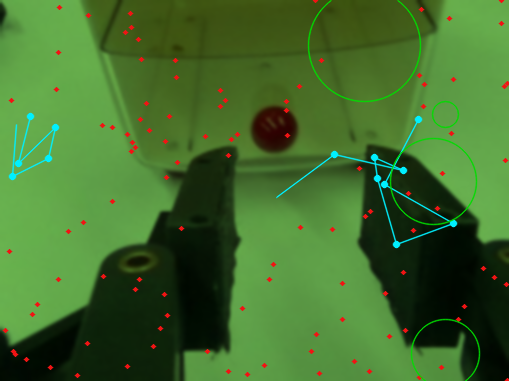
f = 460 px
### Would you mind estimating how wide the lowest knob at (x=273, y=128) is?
Approx. 16 mm.

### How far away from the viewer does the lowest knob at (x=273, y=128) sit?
Approx. 168 mm.

